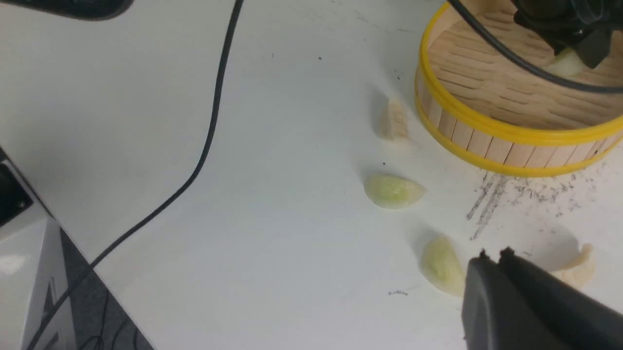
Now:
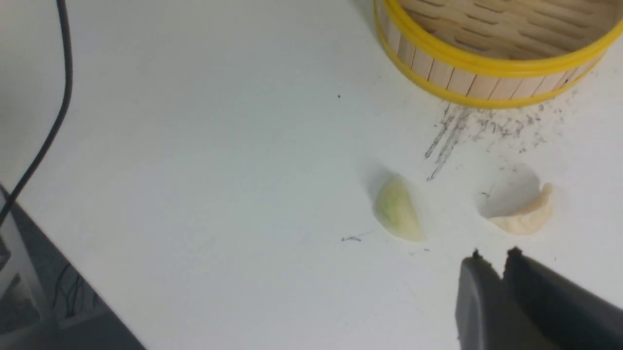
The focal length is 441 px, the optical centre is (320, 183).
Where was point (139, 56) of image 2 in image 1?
[206, 127]
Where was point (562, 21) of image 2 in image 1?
[587, 102]
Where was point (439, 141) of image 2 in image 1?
[480, 204]
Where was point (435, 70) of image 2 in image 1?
[474, 140]
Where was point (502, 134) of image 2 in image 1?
[539, 199]
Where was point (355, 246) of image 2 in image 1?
[403, 299]
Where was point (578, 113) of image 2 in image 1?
[609, 182]
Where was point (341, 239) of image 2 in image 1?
[390, 292]
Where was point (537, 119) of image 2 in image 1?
[571, 187]
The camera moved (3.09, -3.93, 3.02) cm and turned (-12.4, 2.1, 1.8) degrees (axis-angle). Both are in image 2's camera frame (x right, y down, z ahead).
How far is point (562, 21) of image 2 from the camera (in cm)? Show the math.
In image 1: (587, 102)
Lens distortion: small
Without the rotation = (587, 102) rotated by (12.4, -2.1, -1.8) degrees = (578, -8)
Shift in y = -8 - 21 = -29 px
Pixels from centre = -8 - 183 = -191 px
Depth = (focal length * move down - pixels from centre * move ahead) / shift = (441 * (-3.93) - (-191) * 3.02) / (-29) = (-1733.13 - (-576.82)) / (-29) = -1156.31 / (-29) = 39.9 cm
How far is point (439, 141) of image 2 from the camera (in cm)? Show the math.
In image 1: (480, 204)
Lens distortion: small
Without the rotation = (480, 204) rotated by (12.4, -2.1, -1.8) degrees = (463, 103)
Shift in y = 103 - 141 = -38 px
Pixels from centre = 103 - 183 = -80 px
Depth = (focal length * move down - pixels from centre * move ahead) / shift = (441 * (-3.93) - (-80) * 3.02) / (-38) = (-1733.13 - (-241.6)) / (-38) = -1491.53 / (-38) = 39.3 cm
